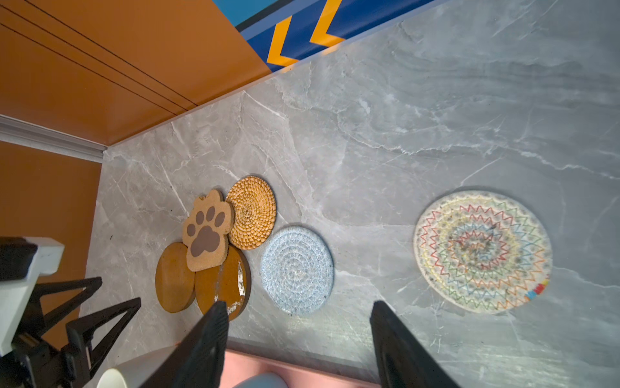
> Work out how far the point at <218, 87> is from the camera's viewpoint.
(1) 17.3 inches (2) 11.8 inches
(1)
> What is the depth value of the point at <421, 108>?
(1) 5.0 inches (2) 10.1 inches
(2)
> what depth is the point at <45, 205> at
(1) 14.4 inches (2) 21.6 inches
(2)
